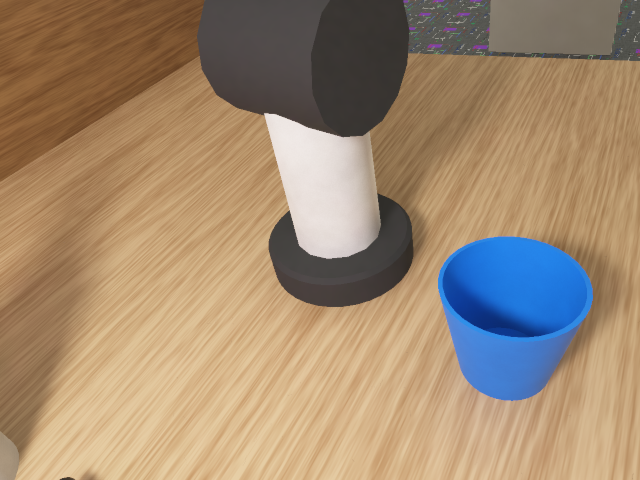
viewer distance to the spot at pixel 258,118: 740 millimeters
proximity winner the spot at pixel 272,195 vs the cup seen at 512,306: the cup seen at 512,306
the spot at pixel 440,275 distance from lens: 327 millimeters
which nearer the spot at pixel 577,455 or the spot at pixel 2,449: the spot at pixel 577,455
